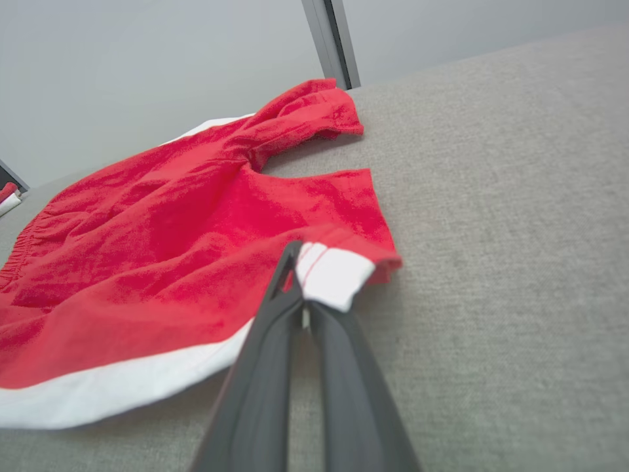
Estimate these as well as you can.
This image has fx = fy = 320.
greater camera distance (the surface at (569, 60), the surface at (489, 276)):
the surface at (569, 60)
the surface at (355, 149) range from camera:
23.6 cm
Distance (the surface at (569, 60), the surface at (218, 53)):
57.7 cm
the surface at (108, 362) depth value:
13.6 cm
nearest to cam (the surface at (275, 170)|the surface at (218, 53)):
the surface at (275, 170)
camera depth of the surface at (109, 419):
14.9 cm
